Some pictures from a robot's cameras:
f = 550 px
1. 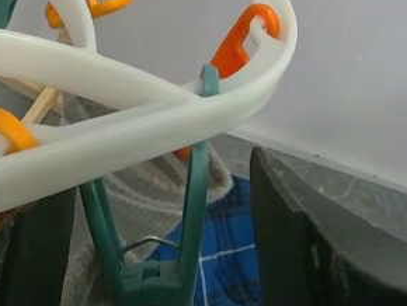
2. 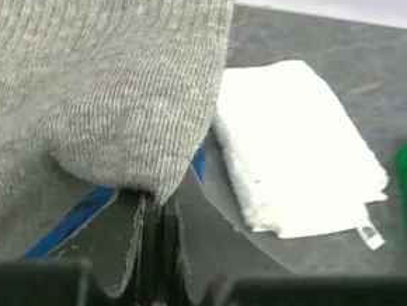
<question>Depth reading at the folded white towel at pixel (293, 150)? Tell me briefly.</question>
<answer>68.1cm or so.</answer>
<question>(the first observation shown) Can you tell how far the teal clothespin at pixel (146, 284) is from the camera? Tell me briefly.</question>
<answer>13.8cm.</answer>
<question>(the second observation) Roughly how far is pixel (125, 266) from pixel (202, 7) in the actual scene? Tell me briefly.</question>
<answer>8.0cm</answer>
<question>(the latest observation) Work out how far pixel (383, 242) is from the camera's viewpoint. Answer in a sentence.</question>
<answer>It's about 71.1cm away.</answer>
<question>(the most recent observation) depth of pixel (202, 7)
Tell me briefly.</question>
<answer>13.7cm.</answer>
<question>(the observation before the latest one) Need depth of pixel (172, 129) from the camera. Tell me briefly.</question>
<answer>12.5cm or so.</answer>
